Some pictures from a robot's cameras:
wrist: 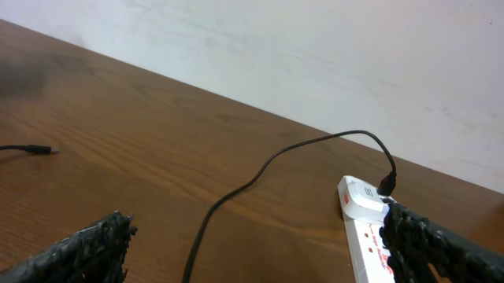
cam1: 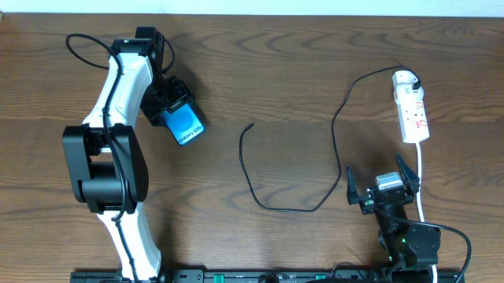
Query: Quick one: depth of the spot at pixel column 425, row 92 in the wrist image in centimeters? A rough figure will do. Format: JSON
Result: {"estimate_cm": 54}
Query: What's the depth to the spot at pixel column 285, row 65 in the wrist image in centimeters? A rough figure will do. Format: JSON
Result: {"estimate_cm": 57}
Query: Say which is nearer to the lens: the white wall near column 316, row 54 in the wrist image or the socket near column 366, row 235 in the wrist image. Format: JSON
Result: {"estimate": "socket"}
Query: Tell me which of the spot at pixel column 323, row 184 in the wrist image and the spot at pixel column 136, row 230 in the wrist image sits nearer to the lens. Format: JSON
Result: {"estimate": "spot at pixel column 136, row 230 in the wrist image"}
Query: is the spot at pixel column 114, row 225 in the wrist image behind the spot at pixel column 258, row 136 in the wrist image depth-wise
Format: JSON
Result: {"estimate": false}
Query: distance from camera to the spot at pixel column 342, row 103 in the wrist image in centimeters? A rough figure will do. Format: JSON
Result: {"estimate_cm": 59}
